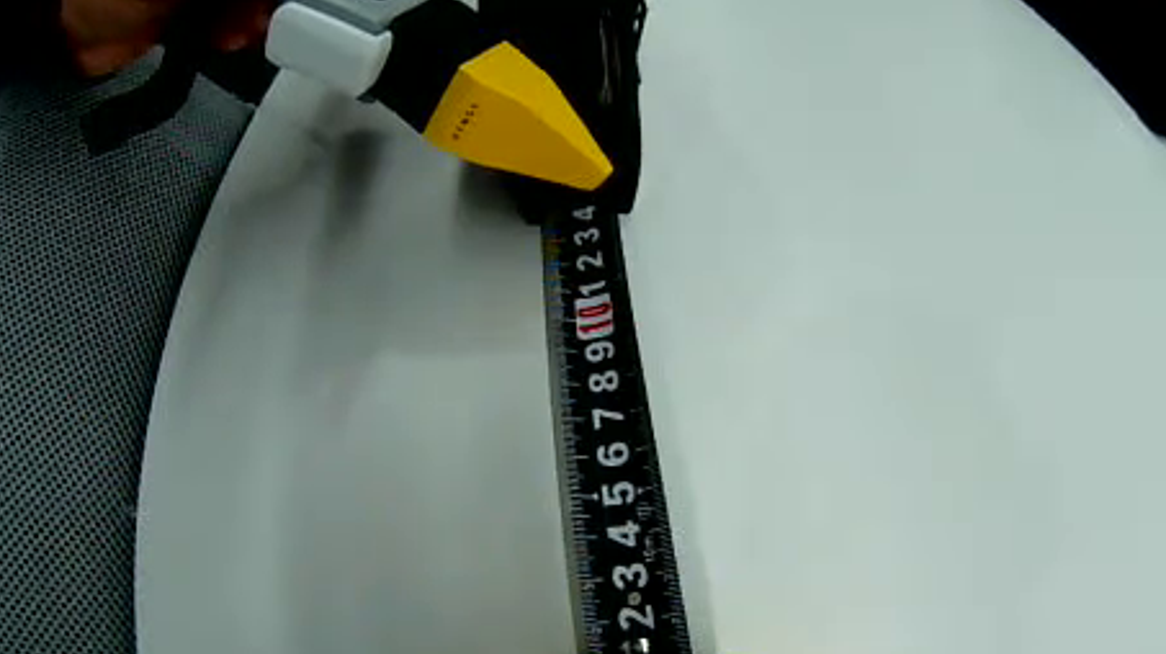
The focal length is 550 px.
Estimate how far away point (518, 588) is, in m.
0.134
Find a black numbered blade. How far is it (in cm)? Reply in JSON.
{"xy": [624, 565], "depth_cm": 11.5}
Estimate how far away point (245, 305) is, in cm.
17.7
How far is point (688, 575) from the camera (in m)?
0.132
